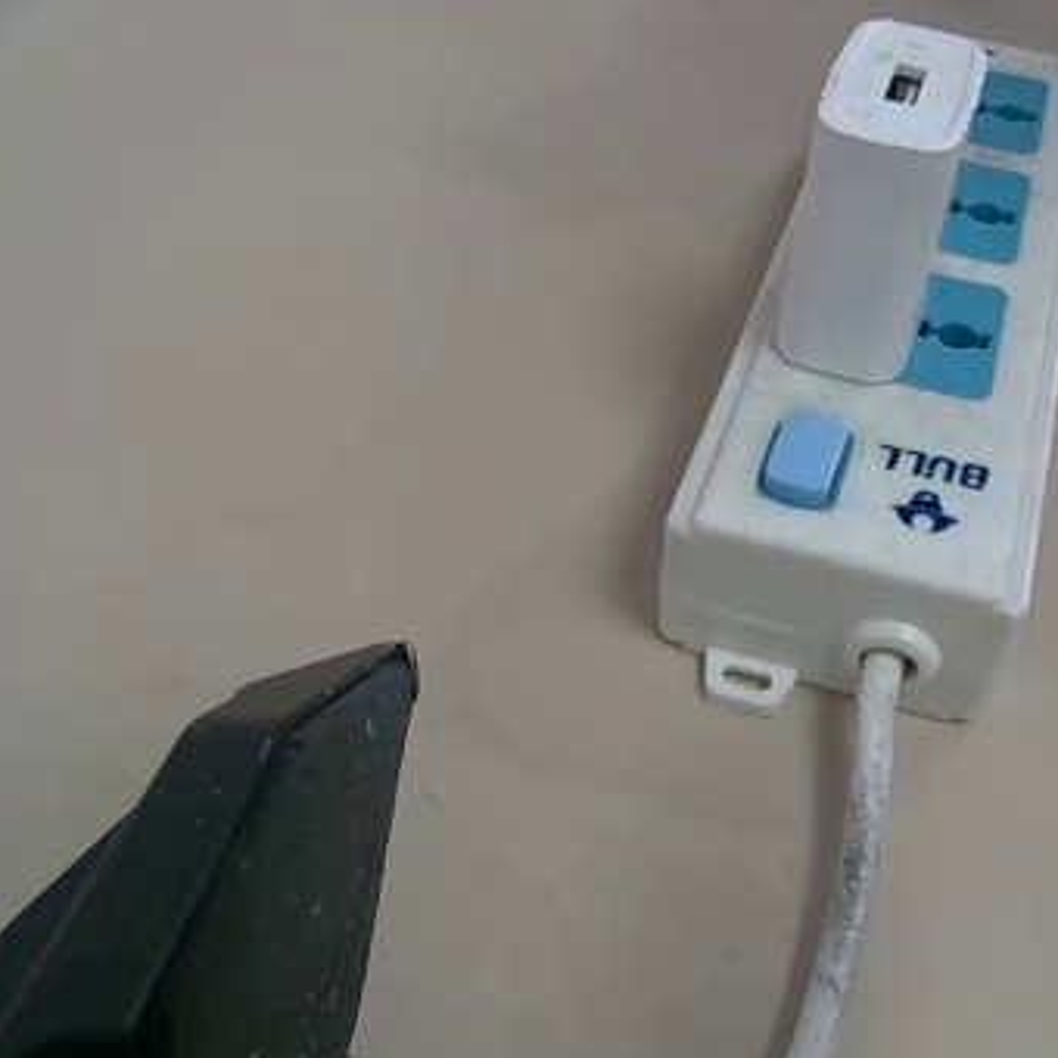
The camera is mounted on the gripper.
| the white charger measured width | 0.9 inches. |
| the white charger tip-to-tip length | 2.2 inches. |
